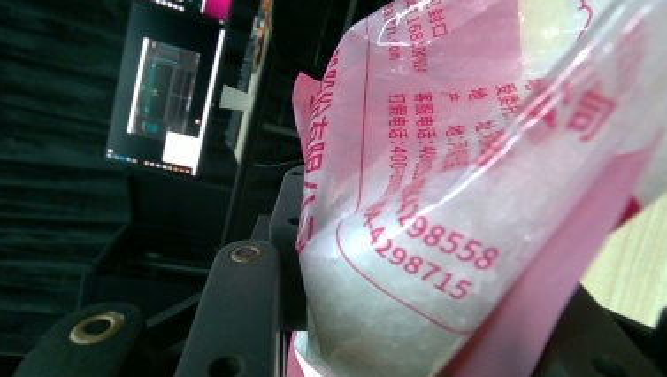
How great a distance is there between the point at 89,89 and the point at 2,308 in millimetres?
1165

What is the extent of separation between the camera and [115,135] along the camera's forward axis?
1548 mm

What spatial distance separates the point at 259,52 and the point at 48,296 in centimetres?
166.0

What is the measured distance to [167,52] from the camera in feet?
5.021

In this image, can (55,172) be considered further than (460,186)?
Yes

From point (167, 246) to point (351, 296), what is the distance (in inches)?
75.86

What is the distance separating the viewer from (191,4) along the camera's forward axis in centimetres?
152.1

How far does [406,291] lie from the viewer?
61 mm

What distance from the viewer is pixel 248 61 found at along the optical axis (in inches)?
57.22

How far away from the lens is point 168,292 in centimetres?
149.0

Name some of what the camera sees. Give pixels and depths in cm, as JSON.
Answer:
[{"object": "bag", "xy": [460, 215], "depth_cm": 5.7}]

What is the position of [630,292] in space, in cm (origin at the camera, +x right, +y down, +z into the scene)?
(15.4, 5.4, 19.3)

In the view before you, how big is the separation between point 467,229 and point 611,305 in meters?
0.201

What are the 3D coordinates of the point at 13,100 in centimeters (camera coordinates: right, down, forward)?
(-142.6, -39.4, 171.6)

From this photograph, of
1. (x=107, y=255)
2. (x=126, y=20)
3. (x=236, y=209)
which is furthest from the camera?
(x=126, y=20)

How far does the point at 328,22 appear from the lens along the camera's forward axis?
1.122 meters

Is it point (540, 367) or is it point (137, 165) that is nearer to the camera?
point (540, 367)

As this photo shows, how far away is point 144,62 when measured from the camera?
1519 millimetres
